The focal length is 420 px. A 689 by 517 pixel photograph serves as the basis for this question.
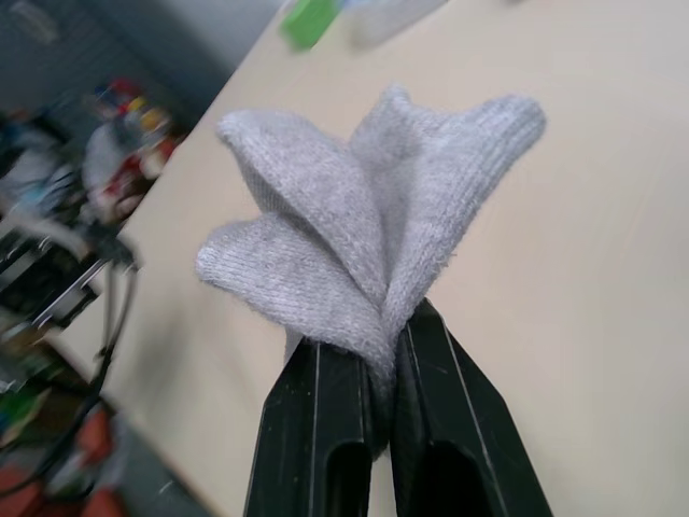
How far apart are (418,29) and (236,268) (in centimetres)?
49.7

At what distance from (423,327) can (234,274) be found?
0.108ft

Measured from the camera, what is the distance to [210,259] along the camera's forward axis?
0.07 meters

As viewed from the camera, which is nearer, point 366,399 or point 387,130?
point 366,399

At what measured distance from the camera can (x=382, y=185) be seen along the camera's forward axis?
9.1 cm

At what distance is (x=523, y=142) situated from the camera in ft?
0.24

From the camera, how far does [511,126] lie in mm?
73

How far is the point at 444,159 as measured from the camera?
0.08 meters

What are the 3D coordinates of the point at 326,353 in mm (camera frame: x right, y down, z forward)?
(-3, 15, 64)

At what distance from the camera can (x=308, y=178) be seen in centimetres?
7.9

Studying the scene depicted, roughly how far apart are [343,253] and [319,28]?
26.62 inches

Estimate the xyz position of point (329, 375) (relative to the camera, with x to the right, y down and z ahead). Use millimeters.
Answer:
(-2, 17, 61)

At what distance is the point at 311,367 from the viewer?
62 millimetres

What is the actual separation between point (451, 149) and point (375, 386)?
0.04 metres

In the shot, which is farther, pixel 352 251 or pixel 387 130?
pixel 387 130

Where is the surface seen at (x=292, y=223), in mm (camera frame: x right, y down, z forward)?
(-10, -6, 80)

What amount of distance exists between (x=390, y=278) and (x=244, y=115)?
4.4 centimetres

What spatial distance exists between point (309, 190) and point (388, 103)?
0.04 m

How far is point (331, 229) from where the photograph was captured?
7.4cm

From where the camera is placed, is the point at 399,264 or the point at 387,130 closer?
the point at 399,264

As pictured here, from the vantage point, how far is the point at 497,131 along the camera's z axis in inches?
2.87
